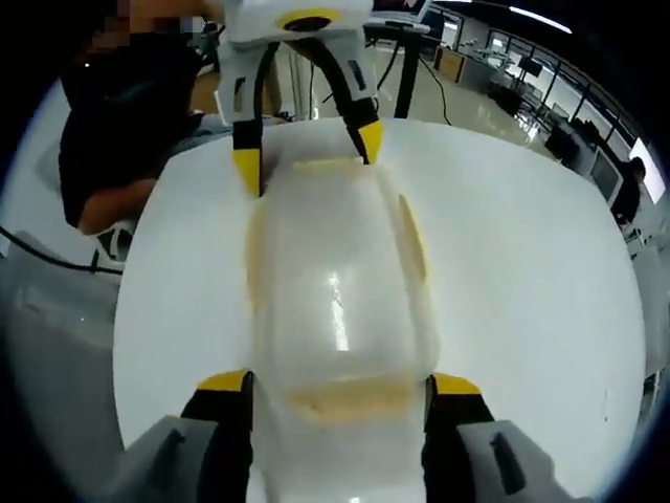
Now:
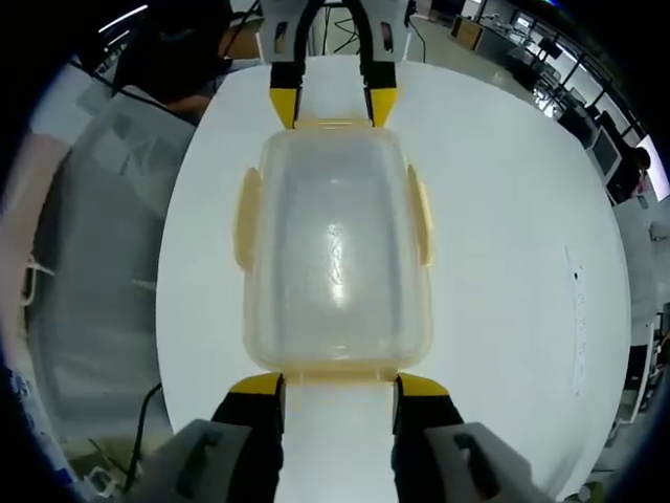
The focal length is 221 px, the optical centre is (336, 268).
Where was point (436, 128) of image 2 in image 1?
[513, 314]
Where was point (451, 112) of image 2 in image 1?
[524, 252]
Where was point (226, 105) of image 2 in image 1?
[149, 251]
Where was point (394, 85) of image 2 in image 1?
moved
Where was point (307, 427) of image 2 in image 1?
out of view
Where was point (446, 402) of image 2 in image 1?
on the gripper
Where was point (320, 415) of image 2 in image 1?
out of view
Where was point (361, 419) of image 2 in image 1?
out of view
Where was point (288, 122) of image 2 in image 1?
moved
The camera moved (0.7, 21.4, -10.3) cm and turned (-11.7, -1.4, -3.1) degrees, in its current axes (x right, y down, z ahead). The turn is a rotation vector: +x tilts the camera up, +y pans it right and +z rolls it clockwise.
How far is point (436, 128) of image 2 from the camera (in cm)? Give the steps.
Same point in image 1: (513, 314)
Lens distortion: too large to triangulate
Depth by eye ~ 24.0 cm
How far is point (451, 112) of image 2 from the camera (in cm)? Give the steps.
Same point in image 1: (524, 252)
Lens distortion: too large to triangulate
Depth by eye ~ 25.3 cm
